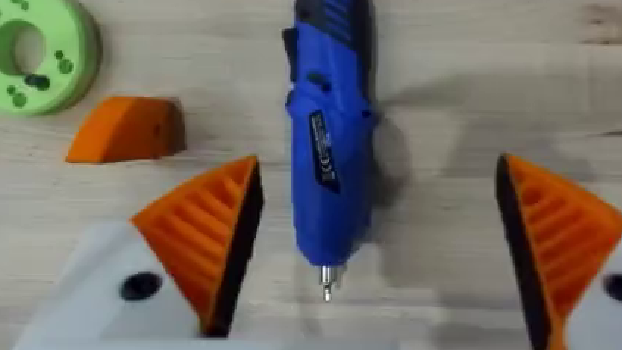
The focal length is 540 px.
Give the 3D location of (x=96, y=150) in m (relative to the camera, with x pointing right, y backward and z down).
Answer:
(-0.113, -0.300, -0.013)

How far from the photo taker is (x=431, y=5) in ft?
1.15

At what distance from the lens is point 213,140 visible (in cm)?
37.9

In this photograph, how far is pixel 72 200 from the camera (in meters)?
0.40

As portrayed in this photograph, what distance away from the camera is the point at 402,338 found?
1.214 ft

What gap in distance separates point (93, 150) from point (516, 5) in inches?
10.78

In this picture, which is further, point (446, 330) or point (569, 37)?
point (446, 330)

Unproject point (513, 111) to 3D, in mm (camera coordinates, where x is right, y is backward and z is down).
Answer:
(135, -346, -43)

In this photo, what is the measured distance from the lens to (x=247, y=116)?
374 millimetres

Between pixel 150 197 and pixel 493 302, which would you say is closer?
pixel 493 302

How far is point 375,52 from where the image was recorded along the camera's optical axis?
0.36m

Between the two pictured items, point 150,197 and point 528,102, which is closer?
point 528,102

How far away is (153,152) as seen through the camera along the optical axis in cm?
35.5

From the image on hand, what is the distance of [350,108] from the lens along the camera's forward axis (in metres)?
0.33

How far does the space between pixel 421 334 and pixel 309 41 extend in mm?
209

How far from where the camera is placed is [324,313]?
377mm

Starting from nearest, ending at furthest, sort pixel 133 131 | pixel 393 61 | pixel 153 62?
pixel 133 131 → pixel 393 61 → pixel 153 62

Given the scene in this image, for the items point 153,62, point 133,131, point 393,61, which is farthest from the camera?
point 153,62

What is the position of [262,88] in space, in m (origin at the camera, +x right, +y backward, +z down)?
(-0.033, -0.371, -0.059)

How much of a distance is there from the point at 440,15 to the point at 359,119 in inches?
3.73

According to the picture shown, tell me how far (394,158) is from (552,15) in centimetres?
14.2

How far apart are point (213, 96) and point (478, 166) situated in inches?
7.36

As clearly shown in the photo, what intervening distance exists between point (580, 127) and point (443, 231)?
115 millimetres
